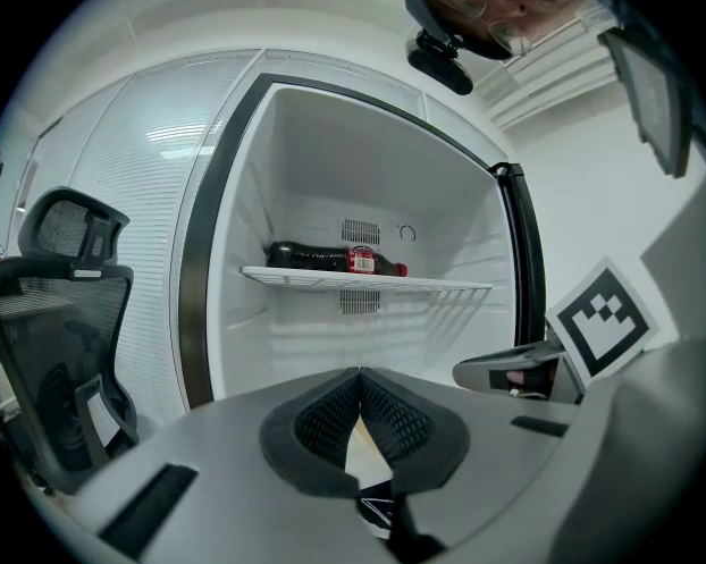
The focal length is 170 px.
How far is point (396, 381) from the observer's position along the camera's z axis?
88mm

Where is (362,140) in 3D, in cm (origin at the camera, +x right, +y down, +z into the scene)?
(1.3, -19.5, 19.6)

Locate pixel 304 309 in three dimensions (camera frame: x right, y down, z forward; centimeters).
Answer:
(-9.0, 5.1, 31.1)

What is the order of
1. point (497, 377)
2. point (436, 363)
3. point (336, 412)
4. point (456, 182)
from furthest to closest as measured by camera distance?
point (436, 363) > point (456, 182) > point (497, 377) > point (336, 412)

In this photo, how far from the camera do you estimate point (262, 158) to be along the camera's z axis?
0.140 metres

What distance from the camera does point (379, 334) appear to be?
358 mm

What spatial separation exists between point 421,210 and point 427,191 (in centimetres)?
7.1

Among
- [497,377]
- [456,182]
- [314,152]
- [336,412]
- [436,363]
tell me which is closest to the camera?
[336,412]

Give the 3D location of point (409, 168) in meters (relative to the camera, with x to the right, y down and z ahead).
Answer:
(0.092, -0.188, 0.245)

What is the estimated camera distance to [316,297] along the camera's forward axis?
0.319m

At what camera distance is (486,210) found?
25.6 centimetres

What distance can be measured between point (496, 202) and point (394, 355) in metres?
0.373

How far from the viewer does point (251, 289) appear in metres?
0.166

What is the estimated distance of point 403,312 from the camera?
381 mm

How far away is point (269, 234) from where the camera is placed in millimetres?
231

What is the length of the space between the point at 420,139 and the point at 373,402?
0.295 metres

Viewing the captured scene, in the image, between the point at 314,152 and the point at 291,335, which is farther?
the point at 291,335

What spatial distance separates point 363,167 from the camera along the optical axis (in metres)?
0.250

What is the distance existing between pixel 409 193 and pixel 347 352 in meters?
0.343

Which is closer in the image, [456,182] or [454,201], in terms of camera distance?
[456,182]

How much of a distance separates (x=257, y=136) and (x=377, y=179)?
0.719ft

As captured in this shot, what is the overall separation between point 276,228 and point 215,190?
18.2 centimetres

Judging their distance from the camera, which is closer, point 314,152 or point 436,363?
point 314,152
